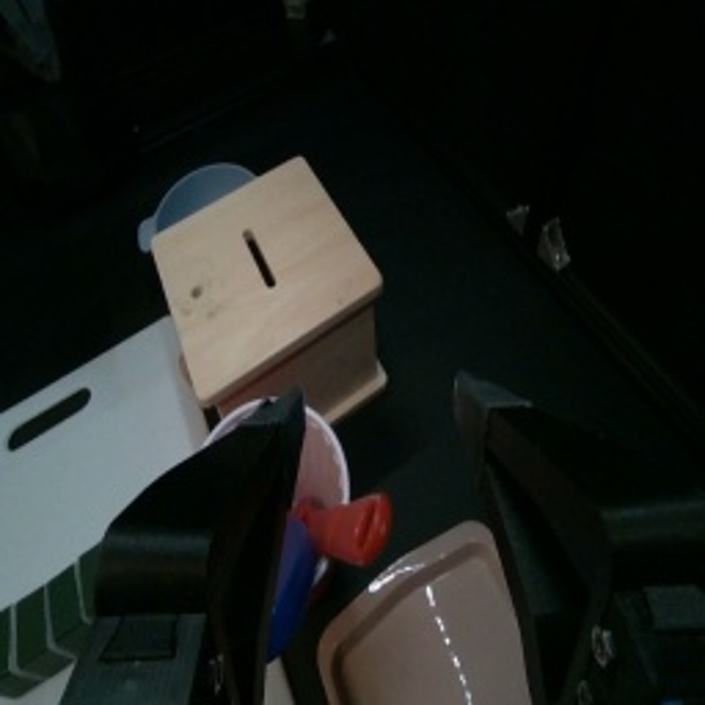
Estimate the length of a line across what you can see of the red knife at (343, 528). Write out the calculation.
True span ≈ 2.7 cm
Opposite edges: (342, 504), (346, 562)
Apparent span = sqrt((346 - 342)^2 + (562 - 504)^2) = 58 px
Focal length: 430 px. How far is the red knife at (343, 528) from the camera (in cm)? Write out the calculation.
Distance from the camera = focal length * true span / apparent span = 430 * 2.7 / 58 = 20.0 cm
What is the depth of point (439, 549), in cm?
33.2
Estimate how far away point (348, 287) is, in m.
0.32
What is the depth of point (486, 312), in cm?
44.5
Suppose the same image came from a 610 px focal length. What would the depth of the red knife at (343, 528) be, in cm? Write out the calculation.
Distance from the camera = focal length * true span / apparent span = 610 * 2.7 / 58 = 28.4 cm
